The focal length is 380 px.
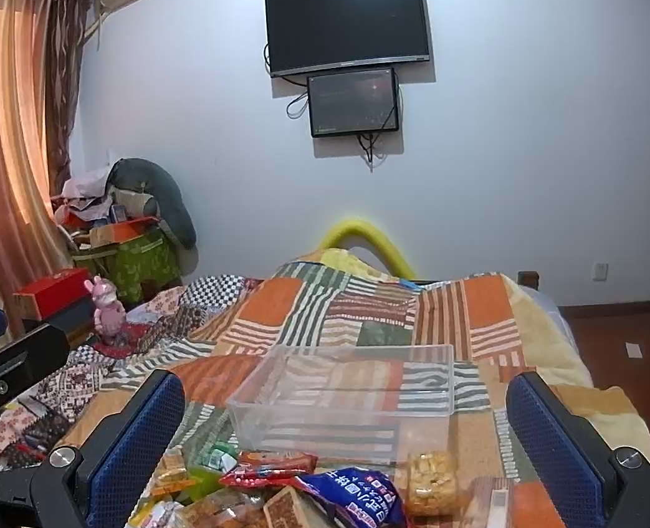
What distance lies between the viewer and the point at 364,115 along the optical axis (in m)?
1.596

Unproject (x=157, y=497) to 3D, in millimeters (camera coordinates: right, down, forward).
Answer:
(-182, 247, 328)

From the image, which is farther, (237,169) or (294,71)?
(237,169)

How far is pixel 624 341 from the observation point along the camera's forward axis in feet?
4.591

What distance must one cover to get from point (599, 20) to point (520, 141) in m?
0.821

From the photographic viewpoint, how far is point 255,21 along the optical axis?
162.8 cm

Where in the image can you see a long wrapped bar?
(486, 520)

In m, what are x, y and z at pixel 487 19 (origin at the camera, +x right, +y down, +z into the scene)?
(0.728, -1.130, 1.390)

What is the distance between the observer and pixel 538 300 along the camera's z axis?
0.796 metres

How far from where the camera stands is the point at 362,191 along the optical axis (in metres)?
1.781

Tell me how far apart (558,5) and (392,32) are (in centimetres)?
84.9

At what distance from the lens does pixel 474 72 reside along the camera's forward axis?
4.890 feet

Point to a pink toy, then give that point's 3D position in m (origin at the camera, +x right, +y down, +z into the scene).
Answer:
[106,318], at (-0.746, 0.180, 1.152)

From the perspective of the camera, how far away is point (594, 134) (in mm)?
1426

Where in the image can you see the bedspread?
(480, 330)

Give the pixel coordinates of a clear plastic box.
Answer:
(355,399)

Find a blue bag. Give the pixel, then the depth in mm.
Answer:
(355,499), 275 mm

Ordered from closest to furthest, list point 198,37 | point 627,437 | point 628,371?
point 627,437, point 628,371, point 198,37

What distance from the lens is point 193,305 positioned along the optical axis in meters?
1.293

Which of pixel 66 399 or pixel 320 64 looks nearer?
pixel 66 399

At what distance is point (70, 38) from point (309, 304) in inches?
89.85

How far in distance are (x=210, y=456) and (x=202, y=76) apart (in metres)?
1.885
